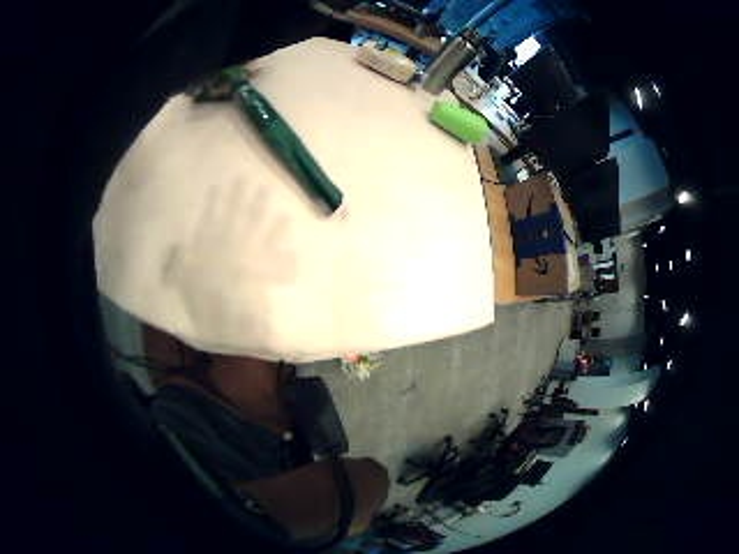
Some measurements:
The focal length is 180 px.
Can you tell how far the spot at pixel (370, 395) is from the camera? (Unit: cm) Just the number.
89.1
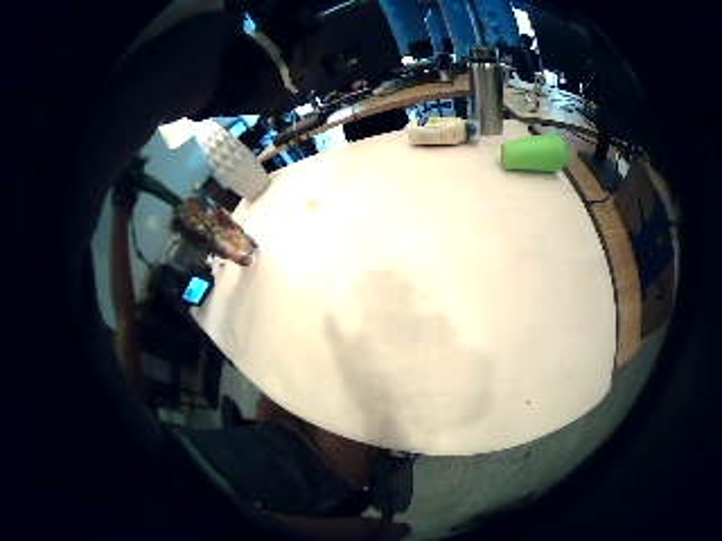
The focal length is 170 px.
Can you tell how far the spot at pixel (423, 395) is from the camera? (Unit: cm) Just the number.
17.4
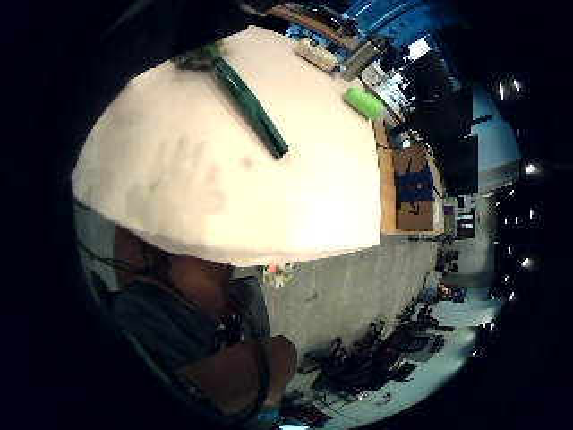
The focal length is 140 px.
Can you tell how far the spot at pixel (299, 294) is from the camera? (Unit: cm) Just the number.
98.8
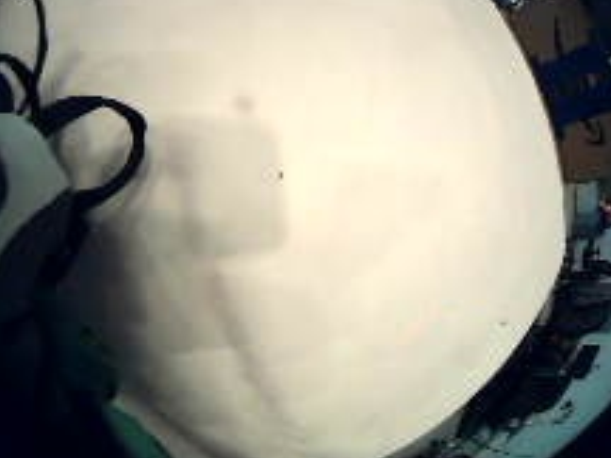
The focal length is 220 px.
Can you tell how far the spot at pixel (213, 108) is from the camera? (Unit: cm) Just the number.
4.5
